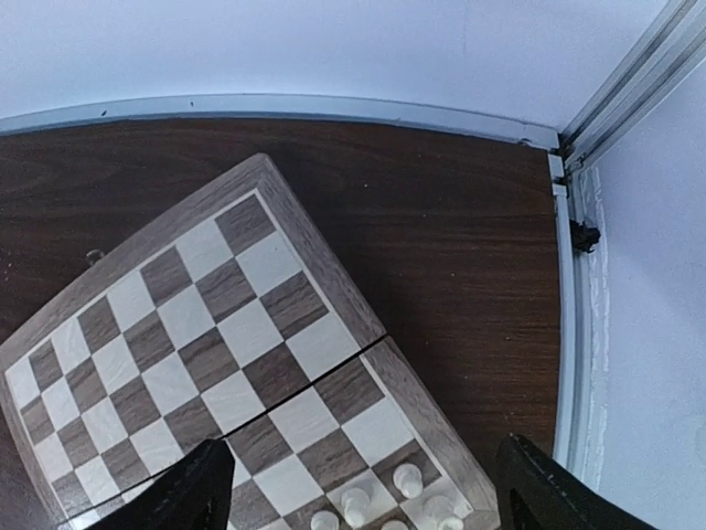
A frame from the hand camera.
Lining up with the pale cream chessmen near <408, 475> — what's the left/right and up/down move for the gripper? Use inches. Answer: Slide 1.0 inches right and 3.9 inches down.
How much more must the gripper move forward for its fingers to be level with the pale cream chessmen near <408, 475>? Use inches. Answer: 2.4 inches in the pointing direction.
